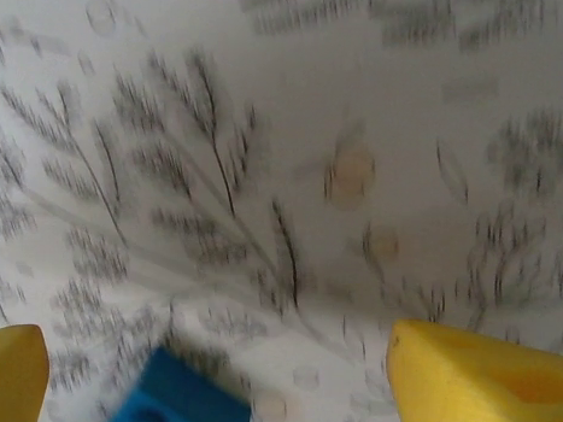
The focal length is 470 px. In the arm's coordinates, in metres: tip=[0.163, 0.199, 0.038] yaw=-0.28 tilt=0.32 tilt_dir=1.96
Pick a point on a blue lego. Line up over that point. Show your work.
Blue lego: at (175, 415)
Where the gripper would land: (238, 286)
Gap right in the image ≈ -0.013 m
Gap up in the image ≈ -0.028 m
Image right, in the arm's axes = (cos(yaw), sin(yaw)) = (cos(-0.28), sin(-0.28)) = (0.961, -0.276)
Image up, in the arm's axes = (-sin(yaw), cos(yaw)) = (0.276, 0.961)
Move = gap right · image right + gap up · image up = -0.013 · (0.961, -0.276) + (-0.028) · (0.276, 0.961) = (-0.020, -0.023) m
New position = tip + move = (0.163, 0.199) + (-0.020, -0.023) = (0.143, 0.176) m
Distance to move = √((-0.020)² + (-0.023)²) = 0.030 m
Lined up to begin with (within 0.02 m)? 0.030 ≥ 0.02, so no
